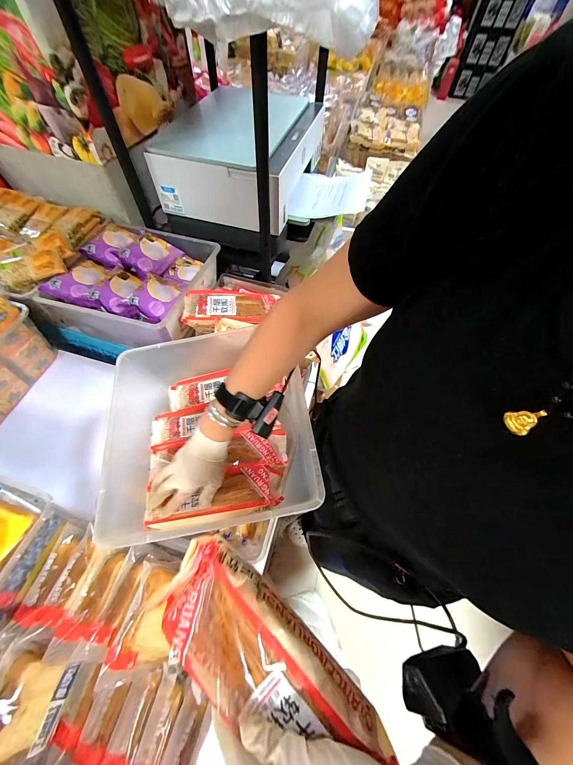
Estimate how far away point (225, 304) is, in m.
0.557
